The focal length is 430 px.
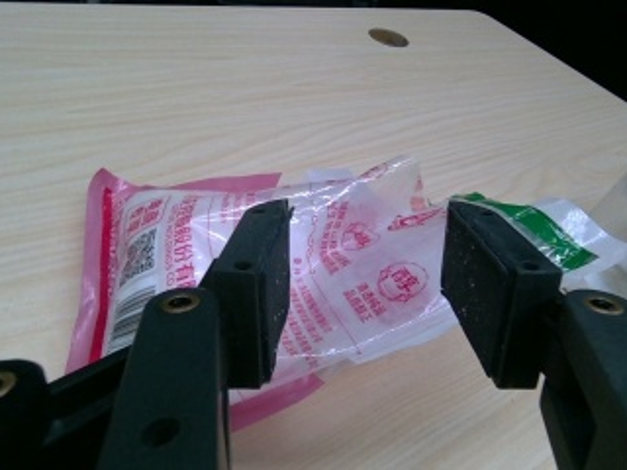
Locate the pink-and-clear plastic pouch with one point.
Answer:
(318, 267)

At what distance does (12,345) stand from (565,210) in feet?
0.787

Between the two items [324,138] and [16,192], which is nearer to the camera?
[16,192]

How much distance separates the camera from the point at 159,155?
284 millimetres

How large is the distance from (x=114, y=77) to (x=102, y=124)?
0.062 meters

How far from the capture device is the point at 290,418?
18.6 cm

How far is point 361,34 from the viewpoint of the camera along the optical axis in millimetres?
492

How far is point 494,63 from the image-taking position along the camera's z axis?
1.683 feet

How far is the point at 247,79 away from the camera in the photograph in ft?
1.223

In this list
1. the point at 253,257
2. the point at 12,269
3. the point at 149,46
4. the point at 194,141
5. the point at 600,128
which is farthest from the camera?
the point at 600,128

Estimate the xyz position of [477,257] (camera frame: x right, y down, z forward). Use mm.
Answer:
(35, 5, 89)

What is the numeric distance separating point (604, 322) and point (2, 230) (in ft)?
0.853

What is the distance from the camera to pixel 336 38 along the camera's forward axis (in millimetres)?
468

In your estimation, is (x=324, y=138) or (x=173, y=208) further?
(x=324, y=138)

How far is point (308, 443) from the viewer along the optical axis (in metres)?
0.180

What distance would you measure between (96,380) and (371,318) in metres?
0.106

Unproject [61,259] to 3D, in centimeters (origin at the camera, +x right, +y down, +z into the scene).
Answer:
(-12.5, 1.2, 21.9)

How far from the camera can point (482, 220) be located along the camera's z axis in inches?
3.83
